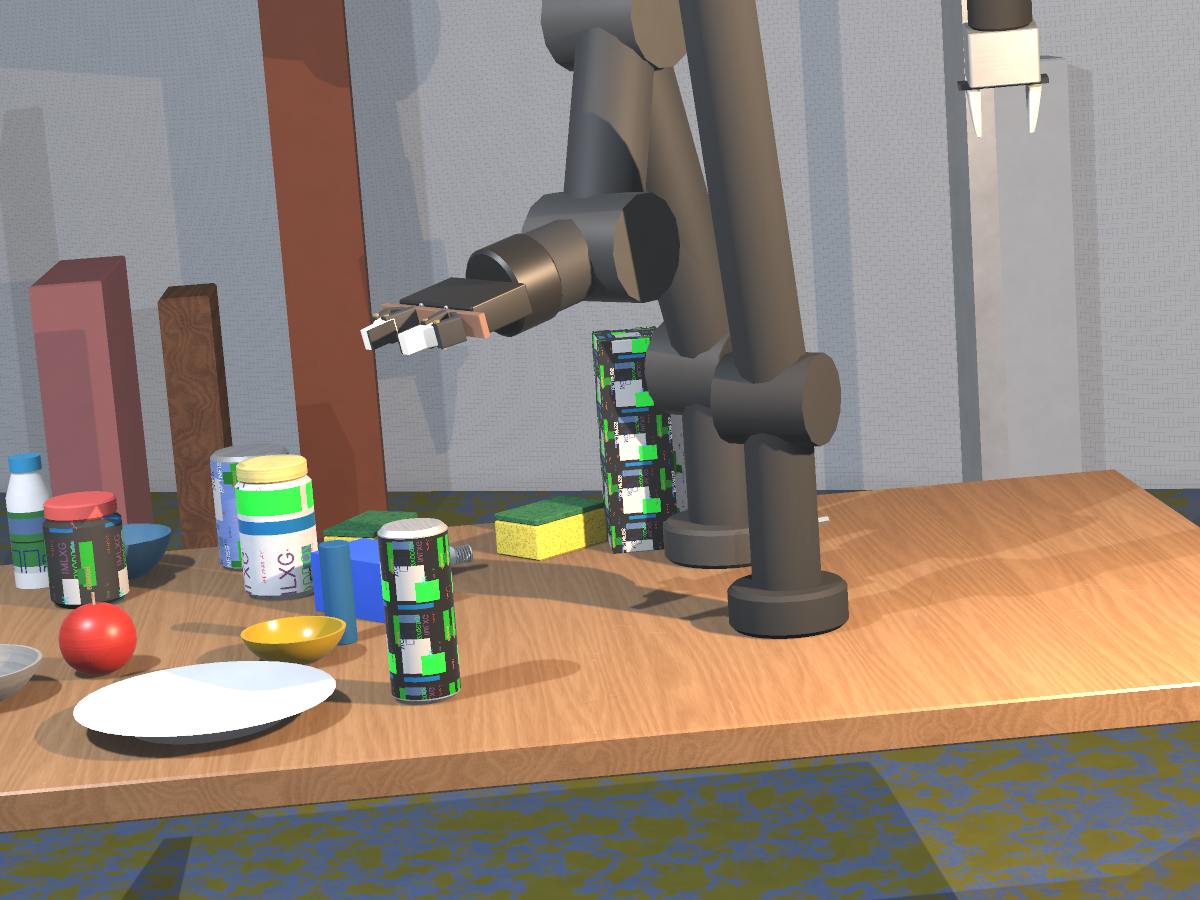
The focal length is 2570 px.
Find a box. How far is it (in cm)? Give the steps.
Pixel: (632, 443)
Endpoints: (627, 328), (643, 550)
Size in pixels = √((643 − 627)² + (550 − 328)²) = 223 px
Actual size ≈ 20.6 cm
Distance = focal length × actual size / size in pixels = 2570 × 20.6 / 223 = 237.4 cm
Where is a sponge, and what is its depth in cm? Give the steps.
Pixel: (550, 527)
Endpoints: (497, 542), (604, 513)
Size in pixels = √((604 − 497)² + (542 − 513)²) = 111 px
Actual size ≈ 10.4 cm
Distance = focal length × actual size / size in pixels = 2570 × 10.4 / 111 = 240.8 cm
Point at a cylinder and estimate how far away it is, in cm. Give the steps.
Pixel: (338, 586)
Endpoints: (333, 540), (342, 644)
Size in pixels = √((342 − 333)² + (644 − 540)²) = 104 px
Actual size ≈ 8.7 cm
Distance = focal length × actual size / size in pixels = 2570 × 8.7 / 104 = 215.0 cm
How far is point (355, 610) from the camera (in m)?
2.205
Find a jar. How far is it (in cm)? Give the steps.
Pixel: (276, 526)
Endpoints: (270, 455), (284, 599)
Size in pixels = √((284 − 270)² + (599 − 455)²) = 145 px
Actual size ≈ 12.9 cm
Distance = focal length × actual size / size in pixels = 2570 × 12.9 / 145 = 228.6 cm
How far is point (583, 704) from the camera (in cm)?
190.3
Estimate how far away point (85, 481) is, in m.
4.999
